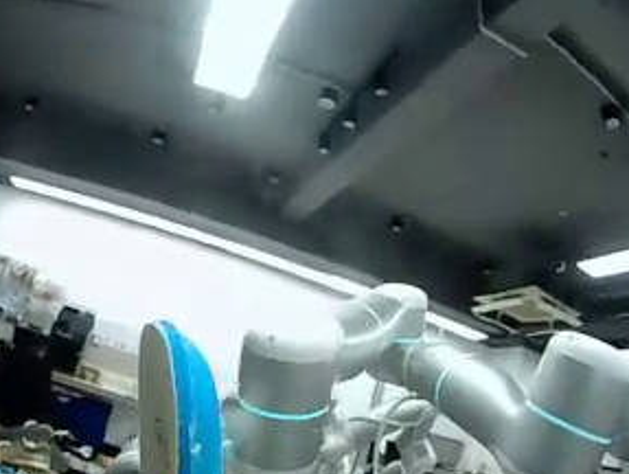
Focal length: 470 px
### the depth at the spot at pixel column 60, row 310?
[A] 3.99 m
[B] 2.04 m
[A] 3.99 m

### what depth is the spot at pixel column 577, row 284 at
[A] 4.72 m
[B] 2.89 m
[A] 4.72 m

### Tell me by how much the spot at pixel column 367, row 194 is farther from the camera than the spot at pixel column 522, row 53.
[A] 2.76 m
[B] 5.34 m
[A] 2.76 m

